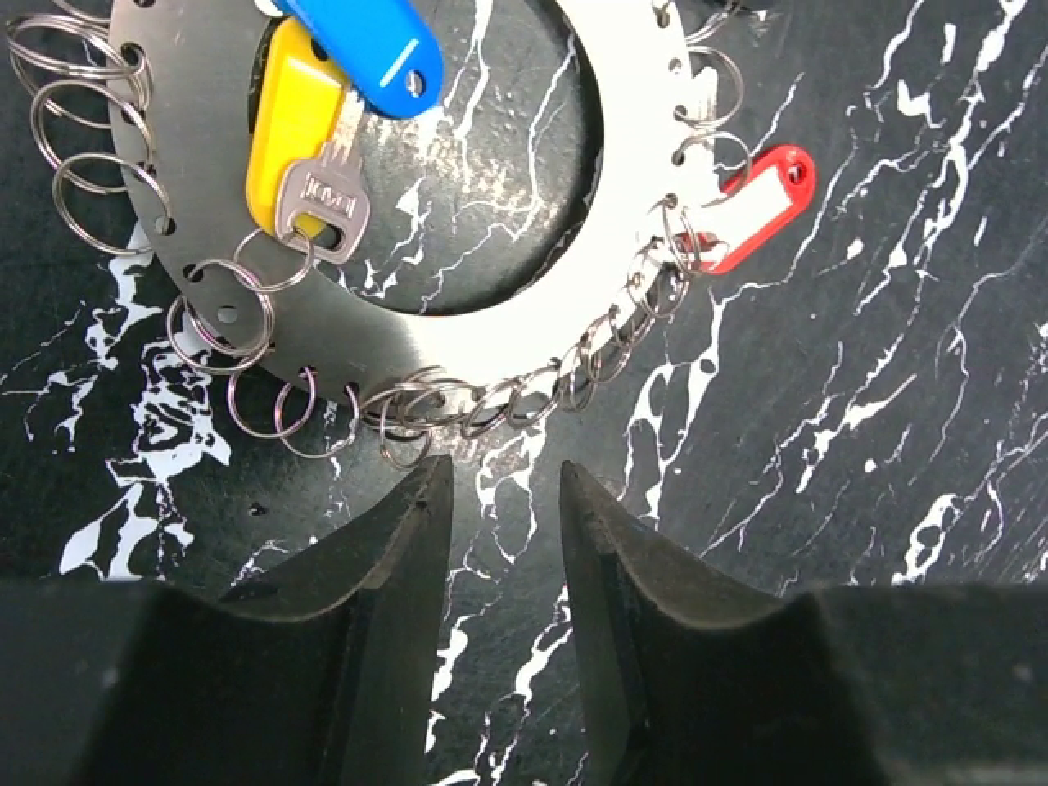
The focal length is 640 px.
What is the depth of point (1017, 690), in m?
0.031
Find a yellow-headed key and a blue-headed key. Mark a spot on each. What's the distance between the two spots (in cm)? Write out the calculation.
Yellow-headed key: at (303, 85), depth ~ 13.8 cm
Blue-headed key: at (380, 41), depth ~ 14.1 cm
Offset in the image plane ~ 2.0 cm
Depth offset = 14.1 - 13.8 = 0.3 cm
Total distance = sqrt(offset in the image plane**2 + depth offset**2) = sqrt(2.0**2 + 0.3**2) = 2.0 cm
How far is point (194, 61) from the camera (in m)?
0.134
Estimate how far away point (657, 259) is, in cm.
18.0
